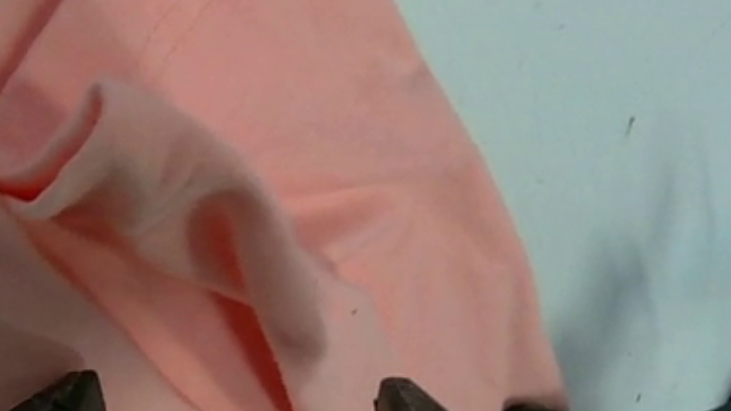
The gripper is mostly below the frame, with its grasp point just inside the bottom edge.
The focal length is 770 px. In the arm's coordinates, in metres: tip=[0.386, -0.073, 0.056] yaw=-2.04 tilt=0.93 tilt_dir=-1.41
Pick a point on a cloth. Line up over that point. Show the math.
Cloth: at (175, 166)
Going straight down, the gripper lands at: (138, 347)
Error right in the image ≈ -0.022 m, ignoring height (the point only appears right of the landing spot because of the viewpoint)
Error up in the image ≈ 0.050 m
Image right, in the arm's axes = (cos(yaw), sin(yaw)) = (cos(-2.04), sin(-2.04)) = (-0.452, -0.892)
Image up, in the arm's axes = (-sin(yaw), cos(yaw)) = (0.892, -0.452)
Move = error right · image right + error up · image up = -0.022 · (-0.452, -0.892) + 0.050 · (0.892, -0.452) = (0.055, -0.003) m
Goal = tip + move = (0.386, -0.073) + (0.055, -0.003) = (0.441, -0.076) m
Length of the move = √(0.055² + (-0.003)²) = 0.055 m
Lined up already (within 0.02 m)? 0.055 ≥ 0.02, so no
